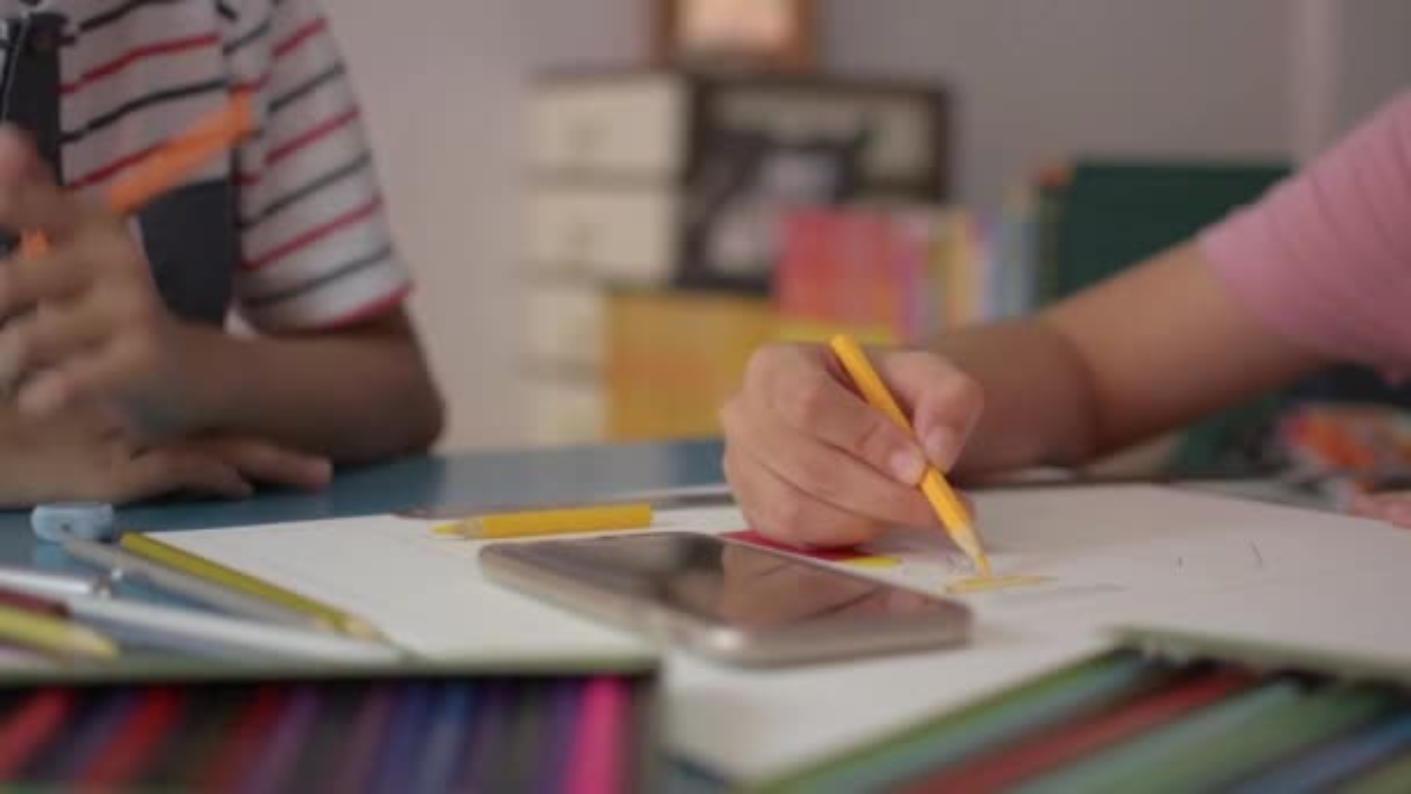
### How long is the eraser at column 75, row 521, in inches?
Somewhere around 1.1in.

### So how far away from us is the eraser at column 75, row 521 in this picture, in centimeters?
Estimated at 87.8cm.

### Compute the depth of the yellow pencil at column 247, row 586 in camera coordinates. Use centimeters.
It's about 75.5cm away.

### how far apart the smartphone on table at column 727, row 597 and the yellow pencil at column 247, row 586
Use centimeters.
Around 13.9cm.

